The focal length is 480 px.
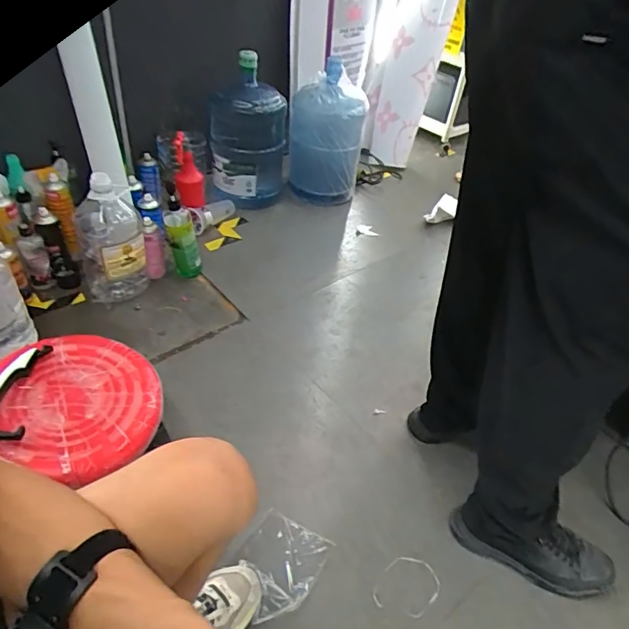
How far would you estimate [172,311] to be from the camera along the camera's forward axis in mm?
1290

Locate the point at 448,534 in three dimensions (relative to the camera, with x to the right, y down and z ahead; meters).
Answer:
(0.259, 0.424, 0.920)

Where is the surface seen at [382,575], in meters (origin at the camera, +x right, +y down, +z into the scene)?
(0.120, 0.461, 0.842)

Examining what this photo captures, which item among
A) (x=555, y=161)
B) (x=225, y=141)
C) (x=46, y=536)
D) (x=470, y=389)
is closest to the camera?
(x=46, y=536)

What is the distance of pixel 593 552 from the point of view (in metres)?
0.86

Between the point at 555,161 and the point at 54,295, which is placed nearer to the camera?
the point at 555,161

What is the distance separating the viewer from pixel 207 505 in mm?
398

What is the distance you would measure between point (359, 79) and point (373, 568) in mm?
1861

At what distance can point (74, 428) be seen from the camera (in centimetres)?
79.6

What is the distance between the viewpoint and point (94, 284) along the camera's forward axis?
1255mm

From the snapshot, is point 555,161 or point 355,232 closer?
point 555,161

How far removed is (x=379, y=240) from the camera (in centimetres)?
162.5

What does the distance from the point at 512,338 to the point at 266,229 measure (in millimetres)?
1012

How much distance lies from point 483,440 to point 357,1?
191.2 centimetres

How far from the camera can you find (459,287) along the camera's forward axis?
932 mm

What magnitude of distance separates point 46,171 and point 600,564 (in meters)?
1.50

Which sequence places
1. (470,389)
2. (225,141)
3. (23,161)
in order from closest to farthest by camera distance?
(470,389) → (23,161) → (225,141)

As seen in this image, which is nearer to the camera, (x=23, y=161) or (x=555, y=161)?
(x=555, y=161)

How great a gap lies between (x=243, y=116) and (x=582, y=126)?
1.17 metres

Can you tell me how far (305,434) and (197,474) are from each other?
67.4cm

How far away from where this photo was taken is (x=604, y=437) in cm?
108.8

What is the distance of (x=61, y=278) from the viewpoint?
125.7 cm

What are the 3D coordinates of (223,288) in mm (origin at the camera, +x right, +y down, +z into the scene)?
(-280, -80, 1457)
